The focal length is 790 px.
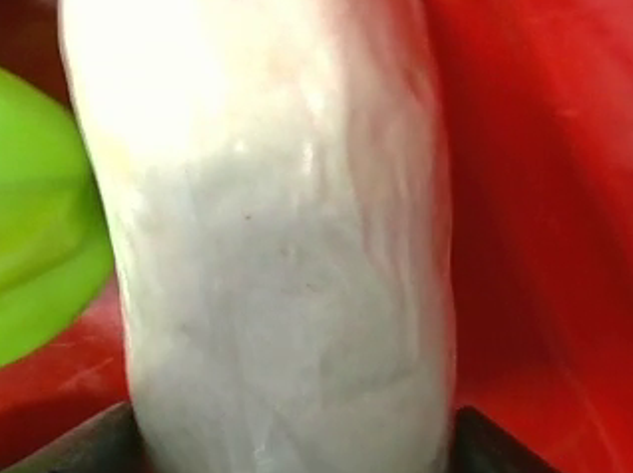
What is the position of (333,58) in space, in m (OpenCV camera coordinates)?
(0.002, -0.022, 0.102)

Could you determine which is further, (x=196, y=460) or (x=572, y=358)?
(x=572, y=358)

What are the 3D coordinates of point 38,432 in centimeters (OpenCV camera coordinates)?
(-6.3, 4.4, 17.2)

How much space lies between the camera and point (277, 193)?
103 millimetres

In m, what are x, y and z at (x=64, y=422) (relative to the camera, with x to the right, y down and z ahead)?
(-0.056, 0.042, 0.172)

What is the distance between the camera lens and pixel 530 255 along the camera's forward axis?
0.157 meters

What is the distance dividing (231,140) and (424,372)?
0.143 feet

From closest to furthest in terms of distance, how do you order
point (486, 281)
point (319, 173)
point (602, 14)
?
point (319, 173) → point (602, 14) → point (486, 281)

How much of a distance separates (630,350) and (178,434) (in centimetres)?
9.4

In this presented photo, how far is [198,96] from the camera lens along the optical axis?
0.101m

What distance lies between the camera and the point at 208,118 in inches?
3.98

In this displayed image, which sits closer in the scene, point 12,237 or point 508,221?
point 12,237

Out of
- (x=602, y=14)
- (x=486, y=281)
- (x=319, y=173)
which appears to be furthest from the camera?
(x=486, y=281)

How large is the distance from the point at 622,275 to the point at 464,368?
3.7cm

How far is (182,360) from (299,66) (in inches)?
1.73

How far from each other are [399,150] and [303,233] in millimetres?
17

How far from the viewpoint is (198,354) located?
0.110m

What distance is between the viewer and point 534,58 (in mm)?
141

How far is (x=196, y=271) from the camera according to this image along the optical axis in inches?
4.20

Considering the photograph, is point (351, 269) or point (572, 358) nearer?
point (351, 269)

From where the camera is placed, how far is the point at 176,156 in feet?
0.338

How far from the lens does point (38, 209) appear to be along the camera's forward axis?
116 millimetres

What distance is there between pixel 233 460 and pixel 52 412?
7.5cm
